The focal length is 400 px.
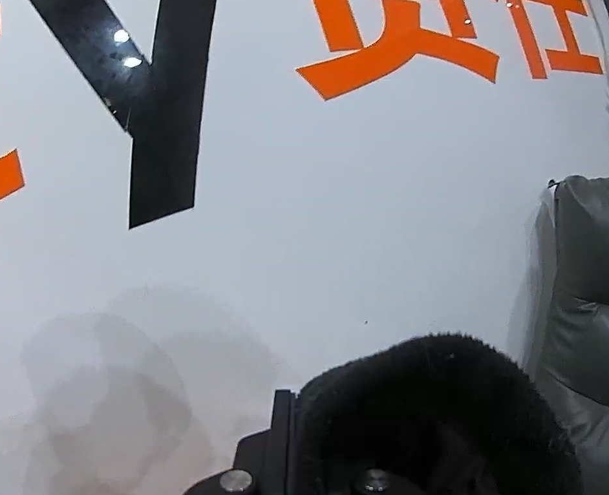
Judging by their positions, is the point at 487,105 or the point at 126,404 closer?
the point at 126,404

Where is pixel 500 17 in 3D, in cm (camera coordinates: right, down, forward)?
(47.0, -57.8, 77.2)

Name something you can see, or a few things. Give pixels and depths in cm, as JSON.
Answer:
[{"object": "glossy white wall", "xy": [286, 270], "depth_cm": 64.1}]

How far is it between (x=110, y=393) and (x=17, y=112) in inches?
18.88

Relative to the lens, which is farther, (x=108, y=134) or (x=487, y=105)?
(x=487, y=105)

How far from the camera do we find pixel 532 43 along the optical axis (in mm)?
814

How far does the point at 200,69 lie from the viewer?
57.3 centimetres

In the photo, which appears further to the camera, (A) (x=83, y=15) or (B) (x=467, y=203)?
(B) (x=467, y=203)

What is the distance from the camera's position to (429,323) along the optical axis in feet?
2.446

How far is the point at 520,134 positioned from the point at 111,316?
2.993 ft

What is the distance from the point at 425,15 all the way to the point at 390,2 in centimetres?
8.2

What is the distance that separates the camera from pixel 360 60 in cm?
65.8

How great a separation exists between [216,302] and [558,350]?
73.4cm

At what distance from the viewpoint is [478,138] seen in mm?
758

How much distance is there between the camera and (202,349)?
0.603 m

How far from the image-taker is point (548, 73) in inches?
33.07

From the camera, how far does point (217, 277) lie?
1.985ft

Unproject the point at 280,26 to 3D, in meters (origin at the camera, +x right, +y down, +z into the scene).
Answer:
(-0.040, -0.382, 0.607)
